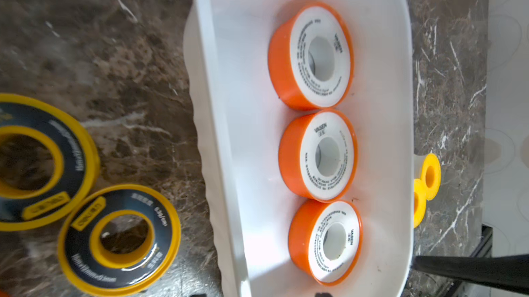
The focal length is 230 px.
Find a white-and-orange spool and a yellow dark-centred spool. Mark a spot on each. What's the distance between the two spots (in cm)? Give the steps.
White-and-orange spool: pixel (310, 47), depth ≈ 17.6 cm
Yellow dark-centred spool: pixel (64, 138), depth ≈ 10.5 cm
Offset in the image plane ≈ 15.0 cm
Depth offset = 17.6 − 10.5 = 7.1 cm
Straight-line distance = √(offset in the image plane² + depth offset²) = √(15.0² + 7.1²) = 16.6 cm
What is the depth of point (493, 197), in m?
0.559
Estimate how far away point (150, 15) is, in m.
0.135
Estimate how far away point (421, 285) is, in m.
0.372
